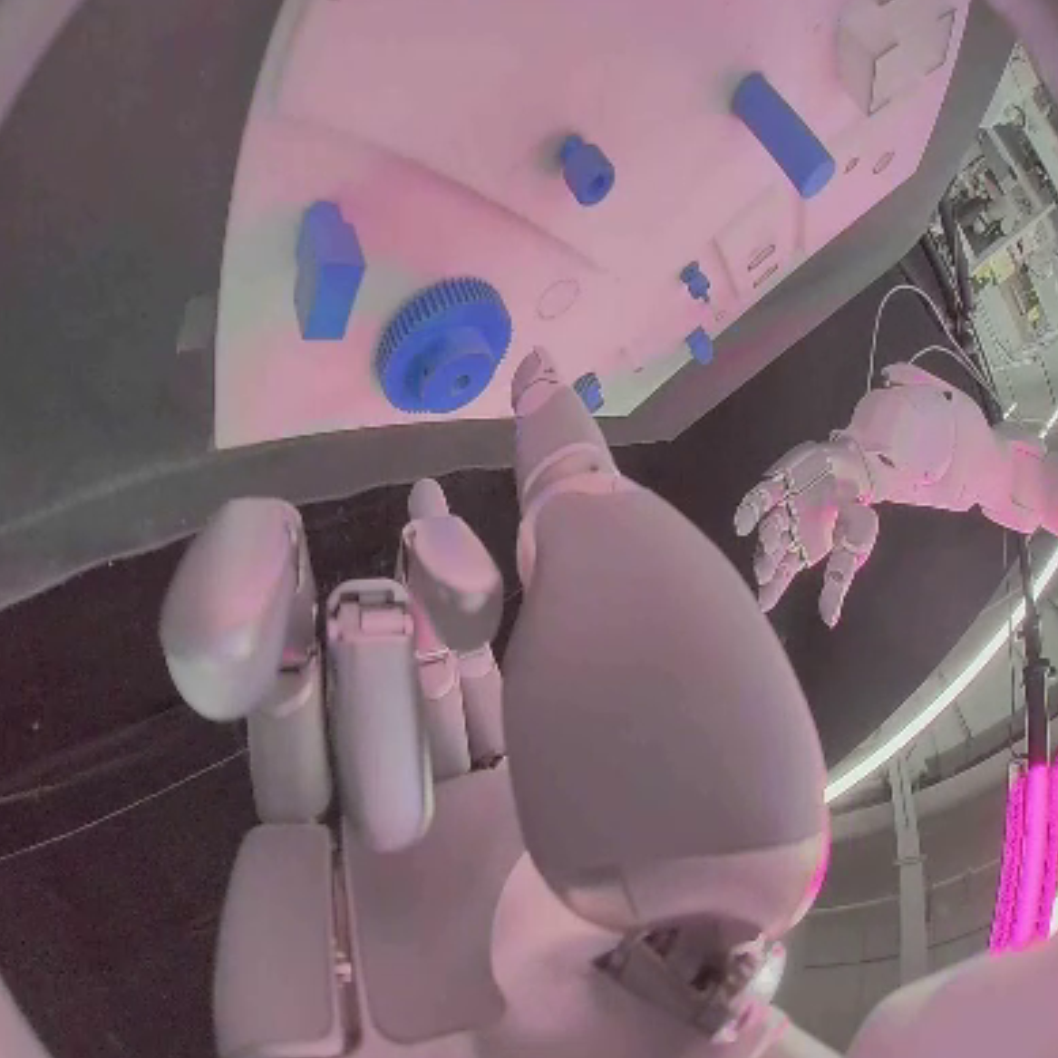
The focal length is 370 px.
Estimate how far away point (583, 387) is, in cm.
25.5
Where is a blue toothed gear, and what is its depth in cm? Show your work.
Pixel: (450, 338)
Edge pixels: (390, 401), (496, 295)
Apparent size = sqrt((496 - 390)^2 + (401 - 295)^2) = 150 px
True size: about 5.5 cm
Depth = focal length * true size / apparent size = 370 * 5.5 / 150 = 13.6 cm
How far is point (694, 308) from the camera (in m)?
0.253
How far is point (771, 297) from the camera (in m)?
0.303
